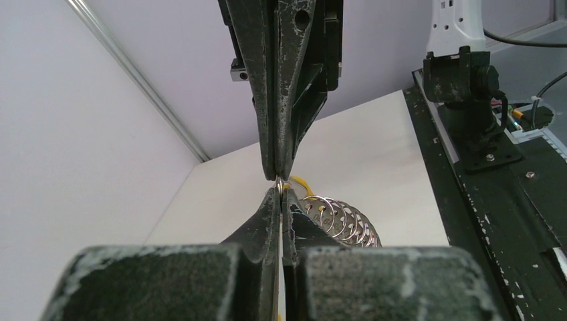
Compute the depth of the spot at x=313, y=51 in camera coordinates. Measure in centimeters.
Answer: 17.3
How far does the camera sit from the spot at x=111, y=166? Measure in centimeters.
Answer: 73.0
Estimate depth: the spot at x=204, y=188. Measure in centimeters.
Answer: 82.5
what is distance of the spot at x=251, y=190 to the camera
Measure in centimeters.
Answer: 68.9
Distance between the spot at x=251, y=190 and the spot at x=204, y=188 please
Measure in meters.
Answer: 0.203
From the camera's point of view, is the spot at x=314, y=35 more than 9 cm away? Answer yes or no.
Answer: Yes.
